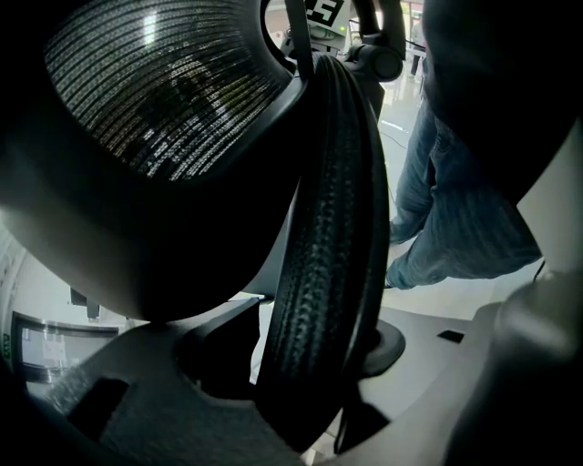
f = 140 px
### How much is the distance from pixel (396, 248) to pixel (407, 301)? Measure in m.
~0.389 m

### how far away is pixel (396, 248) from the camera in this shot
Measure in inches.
~35.1 in

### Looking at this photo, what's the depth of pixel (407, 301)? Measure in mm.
~711 mm

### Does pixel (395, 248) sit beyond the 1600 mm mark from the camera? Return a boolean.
False

